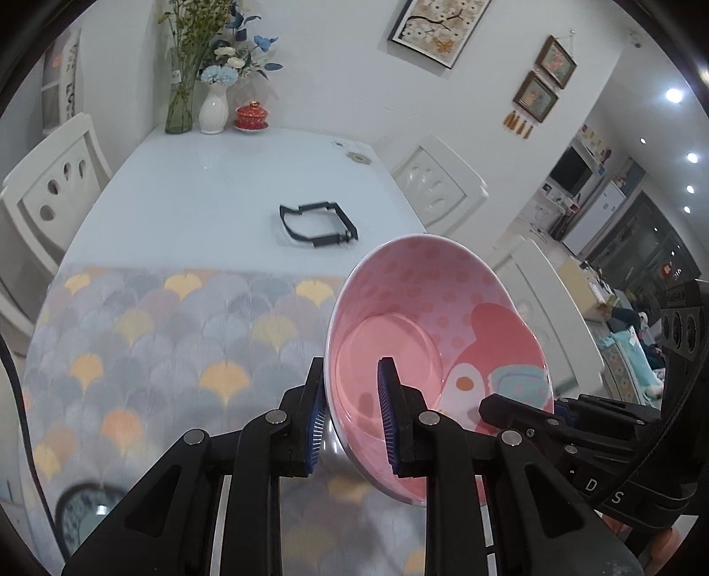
(1) am i right that the patterned mat located at (146, 336) is further from camera than the red lidded cup located at (251, 116)
(yes/no)
Solution: No
(2) What depth would a depth sensor at the camera report for the point at (297, 521)? [cm]
Solution: The point at (297, 521) lies at roughly 20.6 cm from the camera.
(3) Which has the lower depth value, the table located at (191, 186) or the point at (309, 131)?
Solution: Between the table located at (191, 186) and the point at (309, 131), the one closer to the camera is the table located at (191, 186).
(4) how far away is the point at (309, 122) from the camera in this shot
[cm]
Solution: The point at (309, 122) appears at a camera distance of 80.4 cm.
(5) How far into the scene is the point at (543, 244), counting from the camera? [cm]
Solution: As far as I can tell, the point at (543, 244) is 340.4 cm from the camera.
(6) Nearer to camera: the point at (390, 204), or the point at (261, 201)?
Solution: Checking the point at (390, 204) against the point at (261, 201), the one with less depth is the point at (261, 201).
(7) Compute the depth of the point at (336, 461) in camera coordinates. [cm]
Solution: The camera is separated from the point at (336, 461) by 26.4 cm.
(8) What is the true 3D distance from the table located at (191, 186) to the red lidded cup located at (251, 116)? [cm]
Solution: The distance from the table located at (191, 186) to the red lidded cup located at (251, 116) is 35.4 cm.
